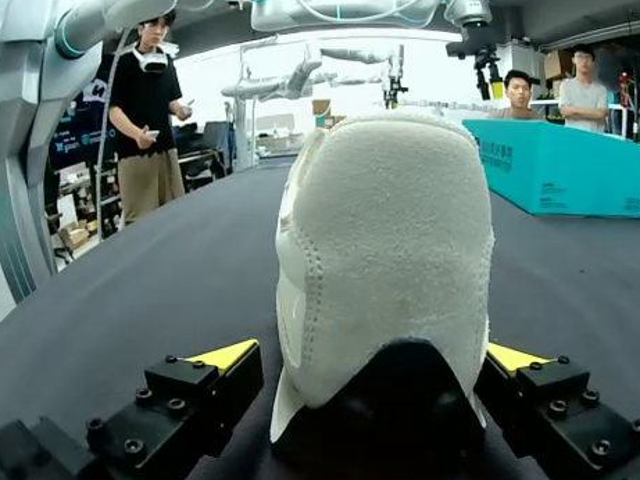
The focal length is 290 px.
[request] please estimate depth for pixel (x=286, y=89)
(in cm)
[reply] about 168.4 cm
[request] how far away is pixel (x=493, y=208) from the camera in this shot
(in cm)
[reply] about 37.7 cm
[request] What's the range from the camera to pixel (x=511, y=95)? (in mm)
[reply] about 1406 mm
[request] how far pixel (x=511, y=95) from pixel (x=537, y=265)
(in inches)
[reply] about 72.2 in
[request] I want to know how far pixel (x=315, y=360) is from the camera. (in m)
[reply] about 0.066 m
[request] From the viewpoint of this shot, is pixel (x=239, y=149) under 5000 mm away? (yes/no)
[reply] yes
